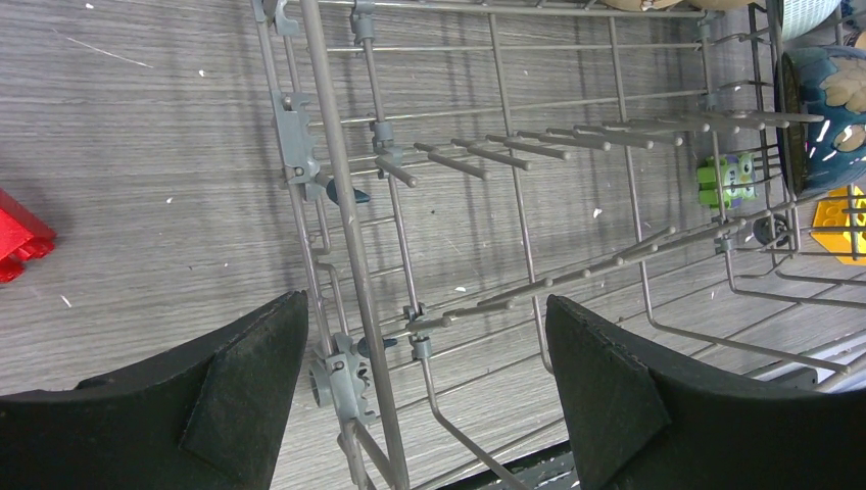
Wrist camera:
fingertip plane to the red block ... 4.4cm.
